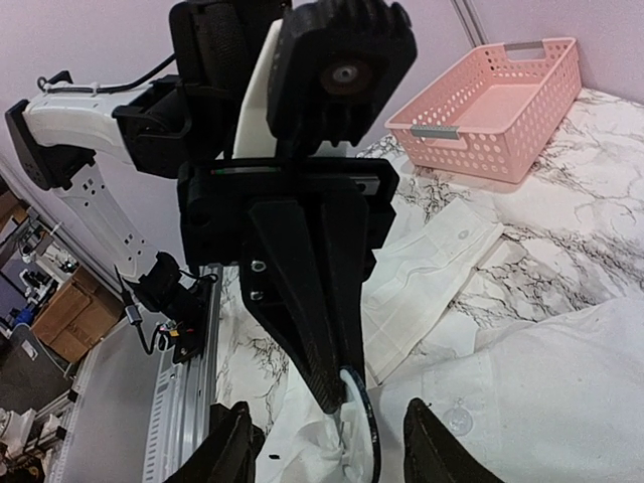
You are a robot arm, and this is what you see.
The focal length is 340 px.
Q: If we moved the shirt cuff at (443, 257) instead of the camera, which way sideways would it need to go to be horizontally centred in the photo?
[A] left
[B] right
A: A
Q: to bring the shirt cuff at (443, 257) to the brooch at (366, 428), closer to camera or farther from camera?
[A] farther
[B] closer
A: B
Q: If someone slid the brooch at (366, 428) over to the shirt cuff at (443, 257), would it travel up or down in the frame?
[A] up
[B] down
A: A
Q: quick one: gripper goes right, does it move toward the brooch at (366, 428)?
[A] Yes
[B] No
A: A
